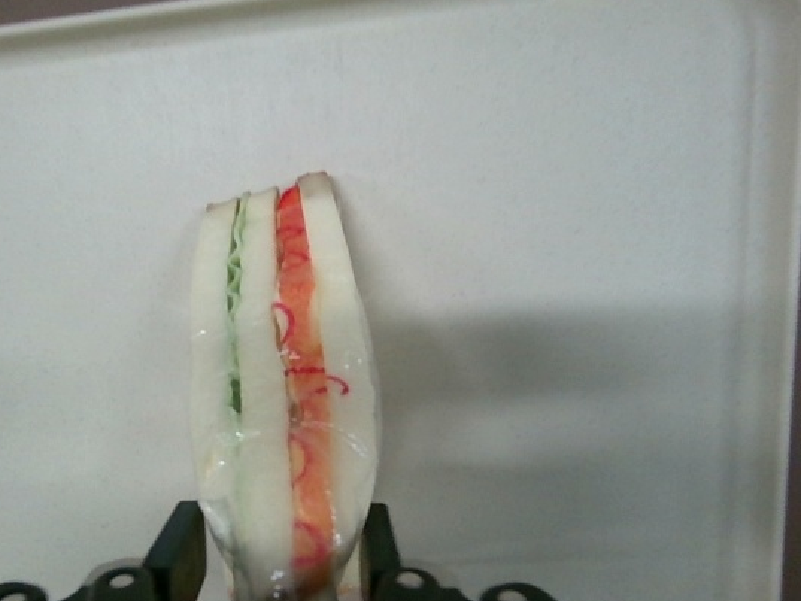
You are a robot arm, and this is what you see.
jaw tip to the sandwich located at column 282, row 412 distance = 4.2cm
